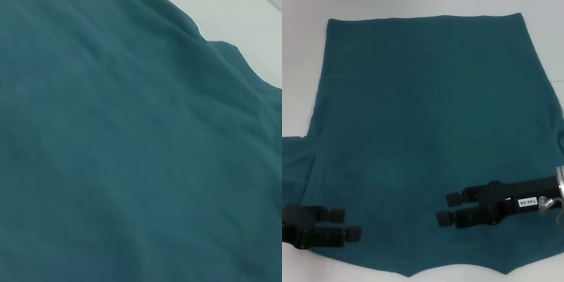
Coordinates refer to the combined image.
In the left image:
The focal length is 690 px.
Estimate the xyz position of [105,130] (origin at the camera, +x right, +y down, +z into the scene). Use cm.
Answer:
(-2.2, -0.7, 43.6)

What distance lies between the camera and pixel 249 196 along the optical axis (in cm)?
46.4

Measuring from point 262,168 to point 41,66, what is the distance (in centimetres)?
17.5

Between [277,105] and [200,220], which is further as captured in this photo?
[277,105]

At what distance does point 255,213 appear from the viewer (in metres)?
0.452

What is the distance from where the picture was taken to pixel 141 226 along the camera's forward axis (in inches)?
15.11

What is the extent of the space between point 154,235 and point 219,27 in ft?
1.155

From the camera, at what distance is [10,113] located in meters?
0.397

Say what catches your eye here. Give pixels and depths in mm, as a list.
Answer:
- shirt (65,167): 387 mm

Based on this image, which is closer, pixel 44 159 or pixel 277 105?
pixel 44 159

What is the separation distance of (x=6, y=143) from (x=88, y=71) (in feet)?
0.389

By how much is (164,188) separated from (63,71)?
0.107 m

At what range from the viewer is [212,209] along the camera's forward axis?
43.2 centimetres

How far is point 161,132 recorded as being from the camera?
46.9 centimetres

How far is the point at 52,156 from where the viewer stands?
0.388m

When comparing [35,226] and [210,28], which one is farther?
[210,28]

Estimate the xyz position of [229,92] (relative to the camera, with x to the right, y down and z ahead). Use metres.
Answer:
(0.072, -0.040, 0.553)

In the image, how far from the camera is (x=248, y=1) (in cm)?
80.1
